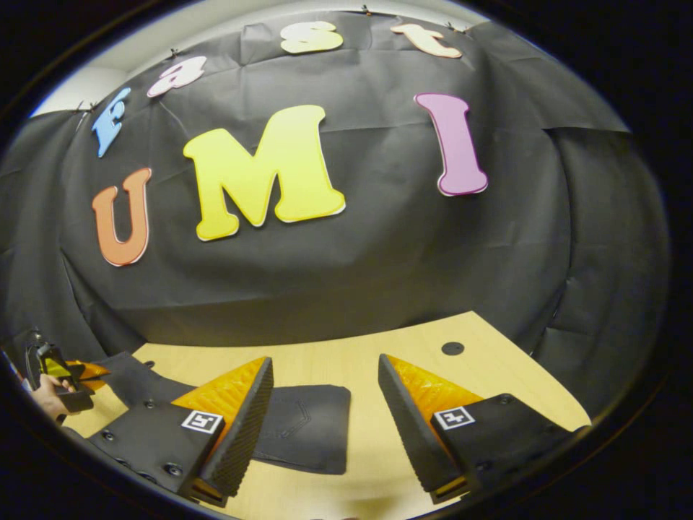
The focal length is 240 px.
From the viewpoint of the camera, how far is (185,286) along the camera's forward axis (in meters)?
0.527

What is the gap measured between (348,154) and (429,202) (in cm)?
22.7

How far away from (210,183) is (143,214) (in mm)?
260

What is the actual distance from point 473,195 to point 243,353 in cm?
79.0

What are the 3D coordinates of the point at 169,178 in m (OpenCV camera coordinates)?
(-0.481, -0.264, 0.464)

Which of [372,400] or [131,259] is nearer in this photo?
[372,400]

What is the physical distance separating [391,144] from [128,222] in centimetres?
79.4

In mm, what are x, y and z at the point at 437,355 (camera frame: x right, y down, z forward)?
(223, 256, 483)

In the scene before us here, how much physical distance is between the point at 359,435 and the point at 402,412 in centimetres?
32.9

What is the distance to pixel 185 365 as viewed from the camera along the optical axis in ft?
1.570

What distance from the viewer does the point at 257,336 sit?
0.602 m

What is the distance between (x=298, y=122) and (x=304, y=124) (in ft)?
0.054

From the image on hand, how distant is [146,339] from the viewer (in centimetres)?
57.5

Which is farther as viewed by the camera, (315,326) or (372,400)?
(315,326)

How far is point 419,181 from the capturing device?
492mm

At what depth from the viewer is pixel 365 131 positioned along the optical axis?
18.51 inches

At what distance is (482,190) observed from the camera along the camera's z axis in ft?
1.655

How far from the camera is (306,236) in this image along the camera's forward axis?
1.719 feet

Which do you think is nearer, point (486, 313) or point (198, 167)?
point (198, 167)

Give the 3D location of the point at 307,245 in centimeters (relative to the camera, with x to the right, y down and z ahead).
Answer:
(-8.9, -3.7, 52.8)

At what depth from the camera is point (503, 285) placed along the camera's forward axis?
590mm
